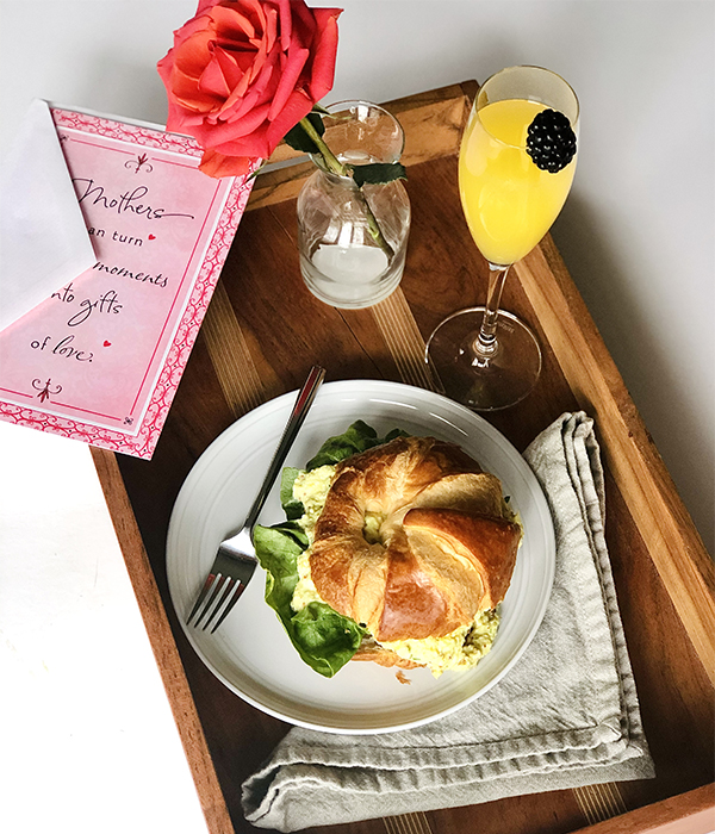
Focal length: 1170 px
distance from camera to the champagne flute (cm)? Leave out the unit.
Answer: 62.2
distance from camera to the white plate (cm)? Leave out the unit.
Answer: 65.2
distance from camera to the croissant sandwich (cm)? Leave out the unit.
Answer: 59.3
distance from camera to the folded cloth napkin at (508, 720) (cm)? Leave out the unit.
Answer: 63.4
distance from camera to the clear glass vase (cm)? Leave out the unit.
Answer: 71.2
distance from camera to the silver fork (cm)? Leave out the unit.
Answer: 65.9
